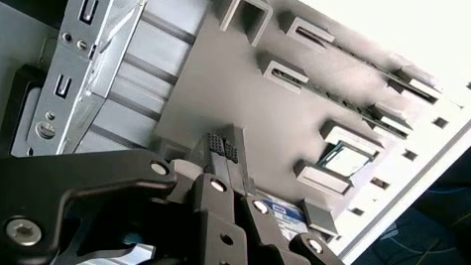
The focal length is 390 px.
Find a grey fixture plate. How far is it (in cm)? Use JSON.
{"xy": [221, 88], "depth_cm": 35.3}
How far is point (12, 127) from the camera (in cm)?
20.0
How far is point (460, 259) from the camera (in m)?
1.49
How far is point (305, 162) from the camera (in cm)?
38.5
